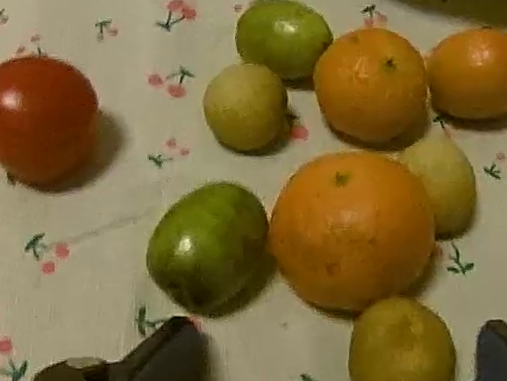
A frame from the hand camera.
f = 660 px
Along the camera's left-right direction, which way would the pale fruit at pixel (400, 346) have to move to get closer to the round green fruit at pixel (205, 255): right or left?

left

Which horizontal direction in the camera image points from the round green fruit at pixel (205, 255) toward the pale fruit at pixel (400, 346): right or left?

right

